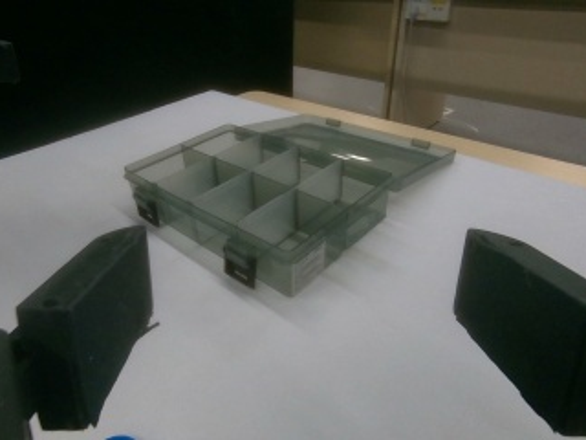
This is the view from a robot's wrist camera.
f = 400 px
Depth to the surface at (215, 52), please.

Approx. 40.1 inches

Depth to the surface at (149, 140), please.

Approx. 19.8 inches

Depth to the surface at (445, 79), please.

Approx. 58.9 inches

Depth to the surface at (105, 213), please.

Approx. 14.2 inches

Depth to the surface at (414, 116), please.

Approx. 77.5 inches

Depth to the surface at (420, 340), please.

Approx. 9.5 inches

